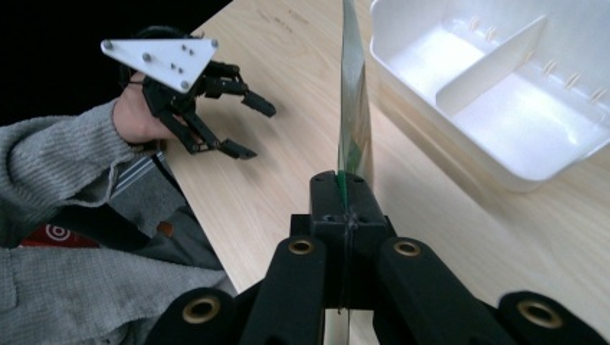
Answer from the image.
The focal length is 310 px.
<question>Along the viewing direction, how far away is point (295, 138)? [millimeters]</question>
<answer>Somewhere near 391 millimeters.</answer>
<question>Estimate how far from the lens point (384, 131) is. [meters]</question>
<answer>It's about 0.358 meters away.</answer>
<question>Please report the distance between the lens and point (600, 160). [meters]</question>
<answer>Approximately 0.283 meters.</answer>
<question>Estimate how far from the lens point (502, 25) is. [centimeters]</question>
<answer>About 34.7 centimeters from the camera.</answer>
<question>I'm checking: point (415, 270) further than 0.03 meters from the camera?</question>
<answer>Yes</answer>
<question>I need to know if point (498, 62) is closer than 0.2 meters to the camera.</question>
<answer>No</answer>
